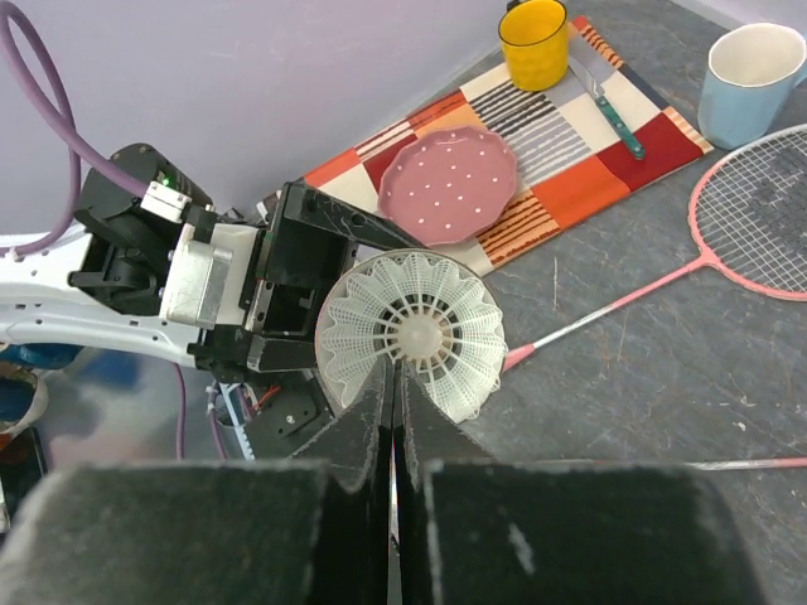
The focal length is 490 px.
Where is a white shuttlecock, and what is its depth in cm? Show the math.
Location: (410, 305)
Endpoints: (319, 319), (505, 345)
Size in the image = √((505 − 319)² + (345 − 319)²) = 188 px
Actual size ≈ 6.3 cm
Depth = focal length × actual size / size in the image = 490 × 6.3 / 188 = 16.4 cm
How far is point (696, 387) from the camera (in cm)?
48.6
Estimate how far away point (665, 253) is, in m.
0.55
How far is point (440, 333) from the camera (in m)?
0.18
